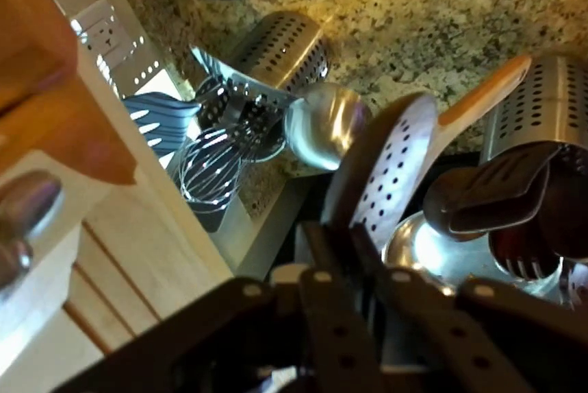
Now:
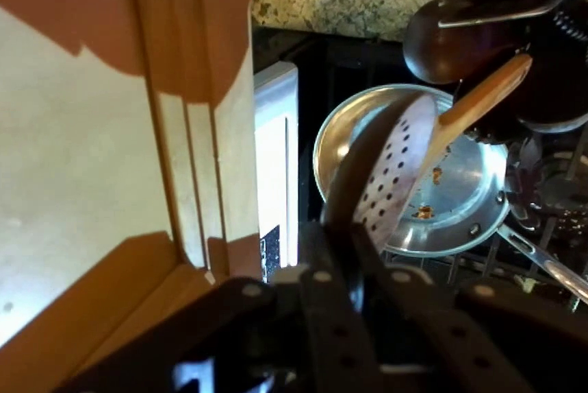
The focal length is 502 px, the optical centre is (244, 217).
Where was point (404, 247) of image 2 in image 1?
hidden
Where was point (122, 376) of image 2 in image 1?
on the gripper
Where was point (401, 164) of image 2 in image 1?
moved
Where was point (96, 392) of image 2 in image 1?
on the gripper
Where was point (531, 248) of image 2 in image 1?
out of view
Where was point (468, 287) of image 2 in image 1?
on the gripper
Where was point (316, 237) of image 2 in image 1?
on the gripper
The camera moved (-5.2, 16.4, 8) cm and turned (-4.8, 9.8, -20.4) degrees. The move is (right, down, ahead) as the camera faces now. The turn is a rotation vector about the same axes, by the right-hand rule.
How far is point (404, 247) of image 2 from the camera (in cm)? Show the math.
In image 1: hidden, so can't triangulate
Estimated depth: about 76.3 cm
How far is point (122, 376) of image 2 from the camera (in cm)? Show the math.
In image 1: it moves with the camera, so can't triangulate
Estimated depth: about 9.1 cm
